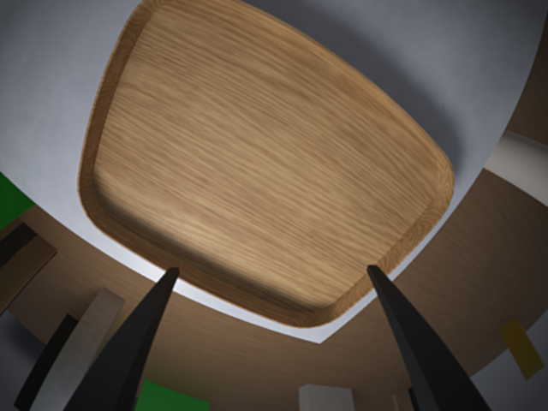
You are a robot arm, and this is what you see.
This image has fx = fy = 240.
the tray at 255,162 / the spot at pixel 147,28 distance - 148 millimetres
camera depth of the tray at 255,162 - 186 millimetres
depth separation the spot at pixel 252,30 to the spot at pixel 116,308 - 996 millimetres
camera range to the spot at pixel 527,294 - 1273 millimetres
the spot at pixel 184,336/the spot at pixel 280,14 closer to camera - the spot at pixel 280,14
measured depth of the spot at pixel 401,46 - 141 millimetres
